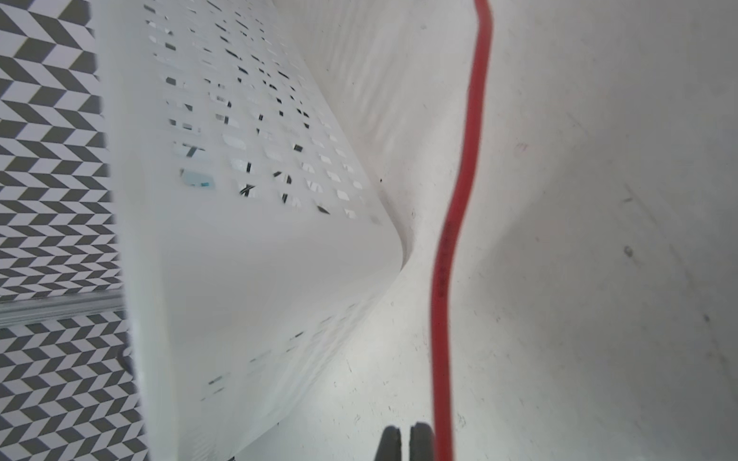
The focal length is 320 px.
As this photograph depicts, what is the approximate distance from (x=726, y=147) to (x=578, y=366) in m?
0.066

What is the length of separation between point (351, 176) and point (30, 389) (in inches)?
30.72

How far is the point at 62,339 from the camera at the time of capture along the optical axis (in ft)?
2.132

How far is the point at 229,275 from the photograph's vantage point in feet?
0.303

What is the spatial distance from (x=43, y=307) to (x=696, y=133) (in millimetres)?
917

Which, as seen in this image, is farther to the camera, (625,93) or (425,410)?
(425,410)

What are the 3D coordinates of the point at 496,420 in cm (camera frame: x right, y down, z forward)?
(5.3, 7.4, 12.3)

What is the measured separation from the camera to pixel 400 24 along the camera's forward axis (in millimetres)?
152

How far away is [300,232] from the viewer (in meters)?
0.114

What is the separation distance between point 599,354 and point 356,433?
19.2 centimetres

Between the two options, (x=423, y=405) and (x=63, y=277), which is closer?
(x=423, y=405)

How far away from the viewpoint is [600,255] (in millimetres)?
88

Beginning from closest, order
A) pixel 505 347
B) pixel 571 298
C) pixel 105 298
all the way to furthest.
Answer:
pixel 571 298
pixel 505 347
pixel 105 298

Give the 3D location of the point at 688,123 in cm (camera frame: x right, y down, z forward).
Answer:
(7.5, -2.4, 7.1)

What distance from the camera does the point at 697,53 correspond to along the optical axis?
0.069 m

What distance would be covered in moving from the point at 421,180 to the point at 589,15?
0.256ft

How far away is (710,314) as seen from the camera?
0.222ft

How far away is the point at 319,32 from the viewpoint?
8.77 inches

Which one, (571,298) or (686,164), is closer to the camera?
(686,164)

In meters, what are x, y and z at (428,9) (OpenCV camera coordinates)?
(0.025, -0.086, 0.137)

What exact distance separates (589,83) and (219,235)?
4.39 inches

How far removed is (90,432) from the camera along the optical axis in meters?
0.581

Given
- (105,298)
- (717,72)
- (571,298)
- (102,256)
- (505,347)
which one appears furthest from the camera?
(105,298)
